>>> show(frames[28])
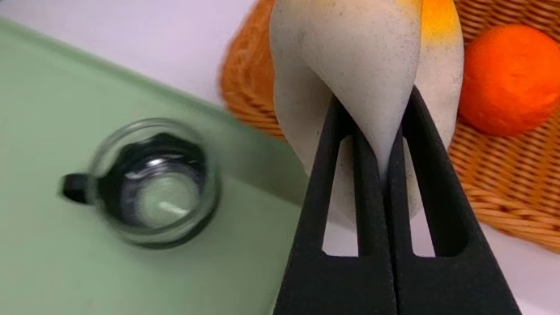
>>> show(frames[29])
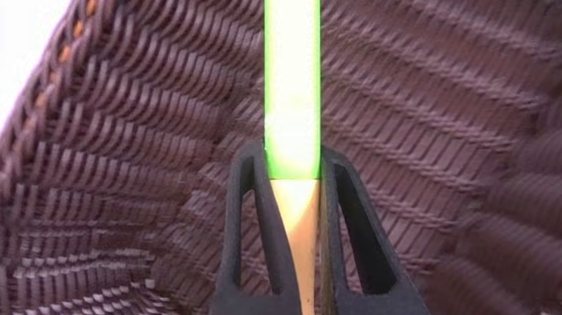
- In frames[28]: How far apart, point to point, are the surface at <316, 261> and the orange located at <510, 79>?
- 28.7cm
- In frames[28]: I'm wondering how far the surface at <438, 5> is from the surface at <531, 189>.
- 28.1cm
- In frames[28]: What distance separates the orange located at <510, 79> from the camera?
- 31.7cm
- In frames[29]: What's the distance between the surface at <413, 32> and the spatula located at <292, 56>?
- 12.4cm
